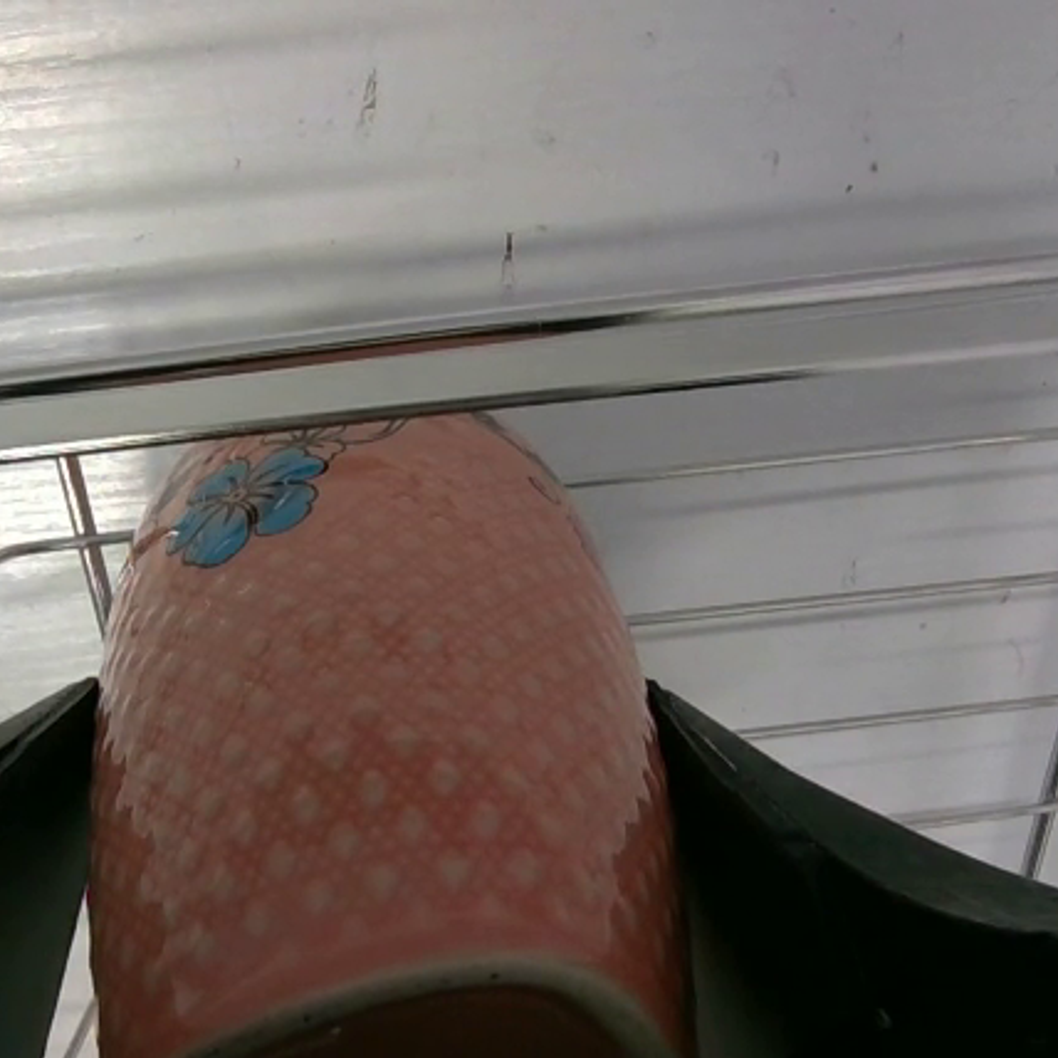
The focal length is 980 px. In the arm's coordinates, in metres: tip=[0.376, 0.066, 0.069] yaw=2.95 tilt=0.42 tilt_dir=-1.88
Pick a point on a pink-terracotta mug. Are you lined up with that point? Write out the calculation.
Pink-terracotta mug: pixel (391, 940)
Spot straight below the gripper: (368, 708)
Error right in the picture: about 0.002 m
Error up in the picture: about 0.022 m (measured parallel to the ground, though from here the point appears below the landing spot)
Picture right, in the arm's axes = (cos(yaw), sin(yaw)) = (cos(2.95), sin(2.95)) = (-0.982, 0.190)
Picture up, in the arm's axes = (-sin(yaw), cos(yaw)) = (-0.190, -0.982)
Move = error right * picture right + error up * picture up = 0.002 * (-0.982, 0.190) + 0.022 * (-0.190, -0.982) = (-0.006, -0.021) m
Goal = tip + move = (0.376, 0.066) + (-0.006, -0.021) = (0.370, 0.045) m
Length of the move = sqrt((-0.006)^2 + (-0.021)^2) = 0.022 m
Lined up (within 0.02 m)? 0.022 >= 0.02, so no
